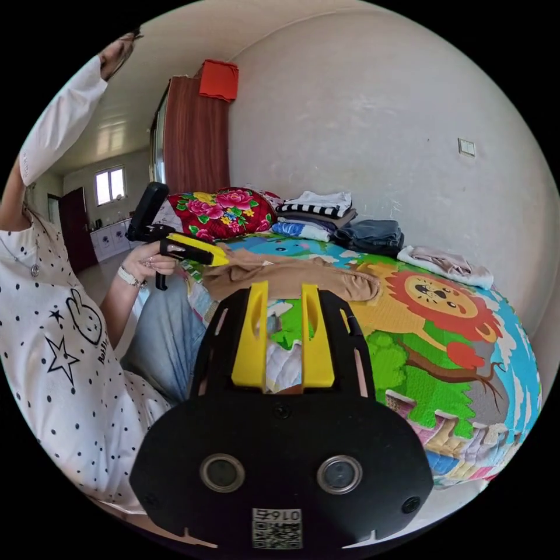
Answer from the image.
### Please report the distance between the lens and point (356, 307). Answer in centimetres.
The camera is separated from point (356, 307) by 34 centimetres.

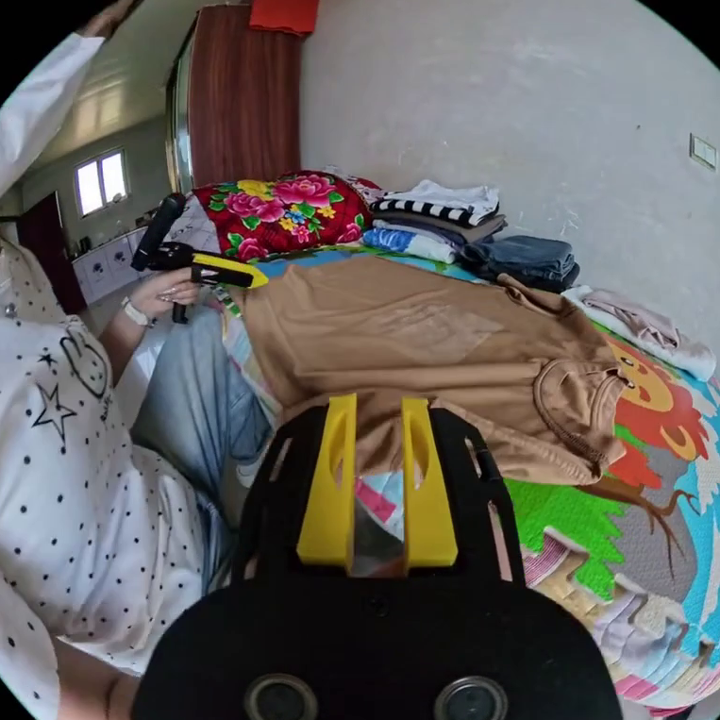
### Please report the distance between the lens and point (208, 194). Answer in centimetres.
The camera is separated from point (208, 194) by 93 centimetres.

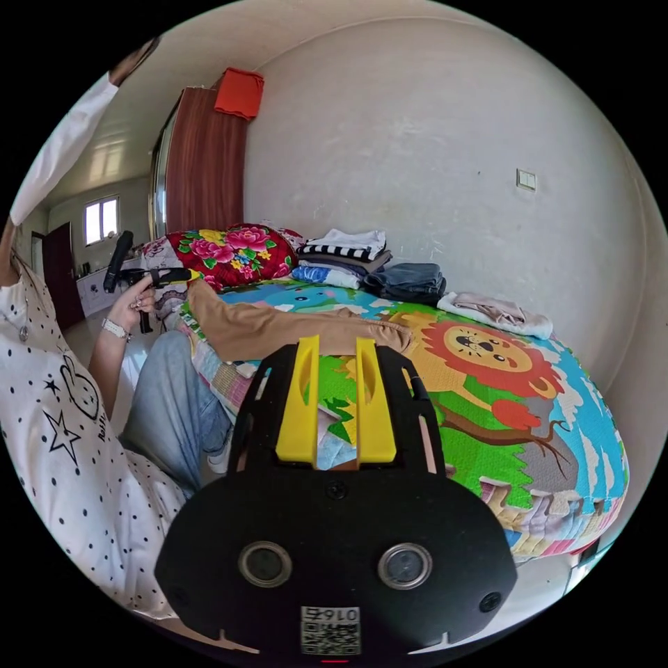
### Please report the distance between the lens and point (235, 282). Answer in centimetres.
The camera is separated from point (235, 282) by 87 centimetres.

